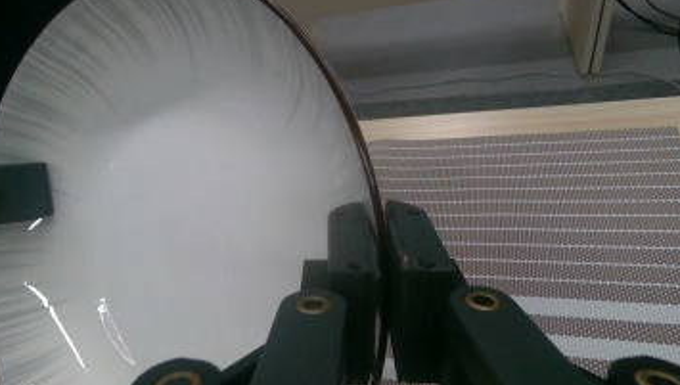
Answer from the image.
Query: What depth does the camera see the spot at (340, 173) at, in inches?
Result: 5.3 in
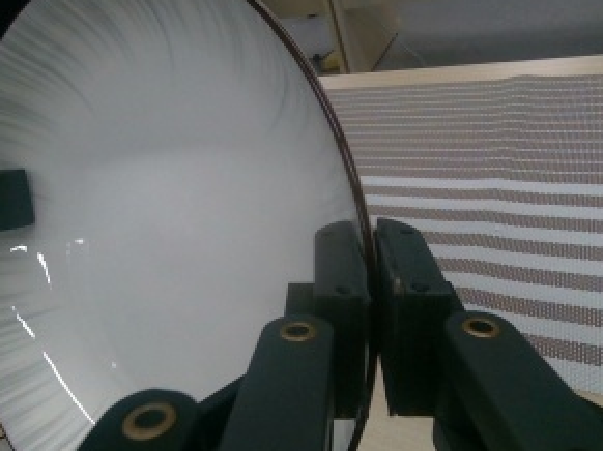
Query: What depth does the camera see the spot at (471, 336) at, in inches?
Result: 2.6 in
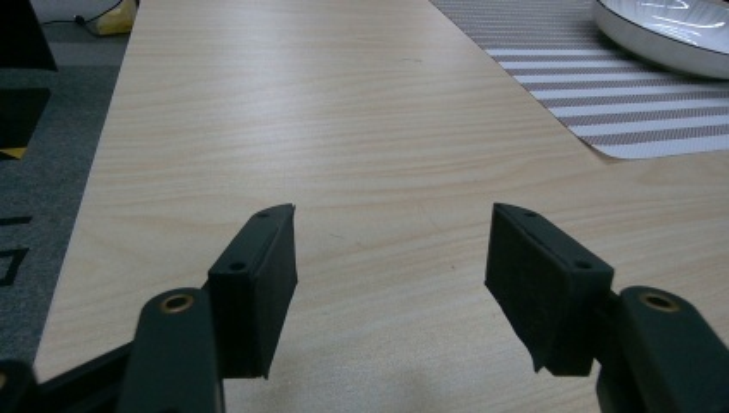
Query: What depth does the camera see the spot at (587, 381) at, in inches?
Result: 5.1 in
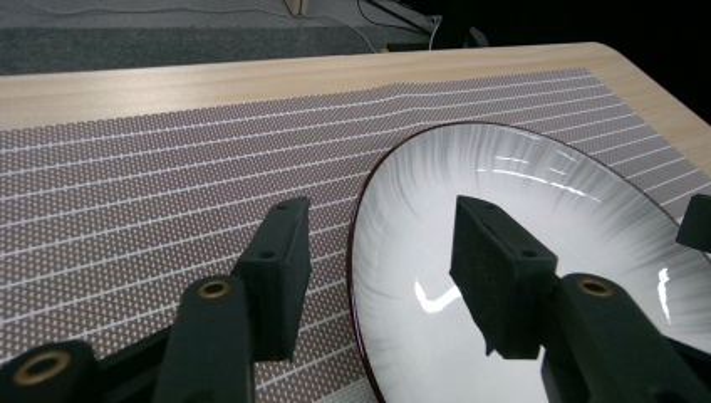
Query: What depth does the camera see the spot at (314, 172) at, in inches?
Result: 7.4 in
